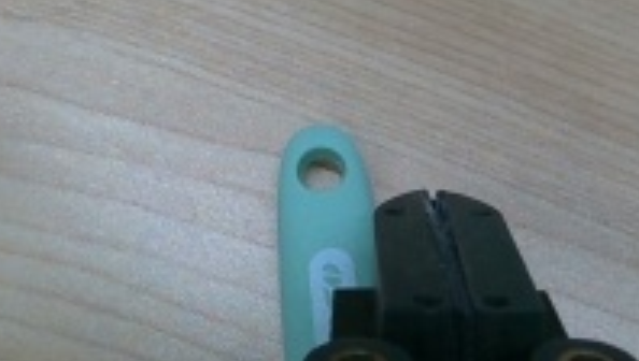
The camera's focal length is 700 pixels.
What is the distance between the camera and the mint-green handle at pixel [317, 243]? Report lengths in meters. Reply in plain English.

Estimated at 0.109 m.

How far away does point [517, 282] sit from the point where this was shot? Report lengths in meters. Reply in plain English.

0.079 m.

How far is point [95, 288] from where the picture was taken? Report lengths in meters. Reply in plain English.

Somewhere near 0.118 m.

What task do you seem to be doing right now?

I seem to be reaching toward an item on a wooden surface, perhaps to pick it up.

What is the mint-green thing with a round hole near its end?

A handle, likely of a utensil

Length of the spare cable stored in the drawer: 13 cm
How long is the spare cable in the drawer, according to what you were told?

The spare cable in the drawer is 13 cm long.

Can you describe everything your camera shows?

A mint-green handle with a round hole and a pale label lies on a light wood-grain surface. My dark gripper jaws are at the bottom of the view, just to the right of the handle and close together.

